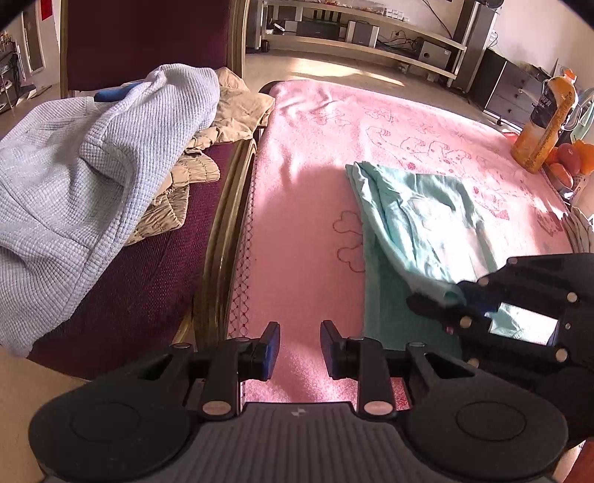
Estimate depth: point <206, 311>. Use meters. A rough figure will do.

roughly 0.22m

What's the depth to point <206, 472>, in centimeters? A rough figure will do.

roughly 4cm

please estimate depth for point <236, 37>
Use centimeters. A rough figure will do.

roughly 30cm

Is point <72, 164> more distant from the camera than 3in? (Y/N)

Y

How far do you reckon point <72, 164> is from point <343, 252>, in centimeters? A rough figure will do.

roughly 26cm

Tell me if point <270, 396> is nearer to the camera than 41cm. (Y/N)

Y

